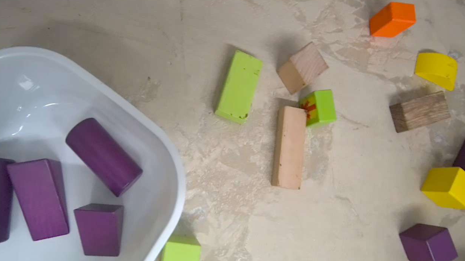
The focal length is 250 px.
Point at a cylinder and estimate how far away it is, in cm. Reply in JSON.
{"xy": [103, 156], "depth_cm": 19.4}
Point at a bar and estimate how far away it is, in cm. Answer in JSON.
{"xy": [38, 199], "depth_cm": 19.6}
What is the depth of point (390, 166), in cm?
27.6
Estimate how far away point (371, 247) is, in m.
0.26
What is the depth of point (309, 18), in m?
0.27
